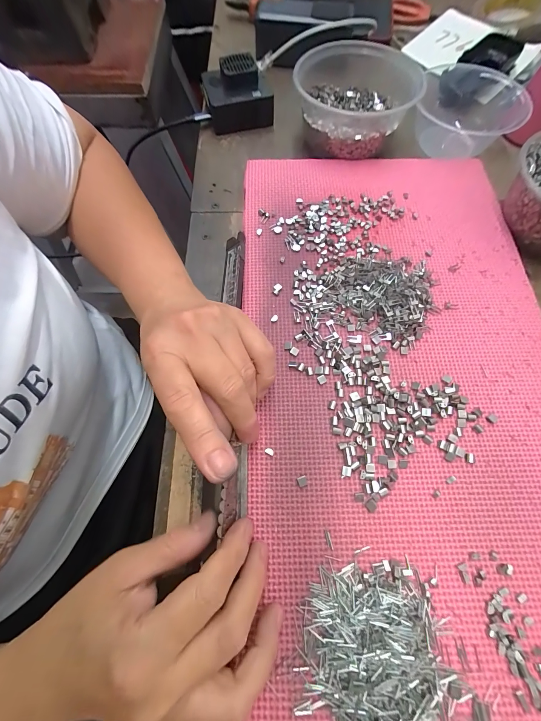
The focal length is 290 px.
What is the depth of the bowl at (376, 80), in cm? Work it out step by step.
Edges: (293, 83), (426, 83)
Physical size ≈ 15.4 cm
Size in the image = 426 - 293 = 133 px
Depth = focal length * physical size / size in the image = 290 * 15.4 / 133 = 33.6 cm
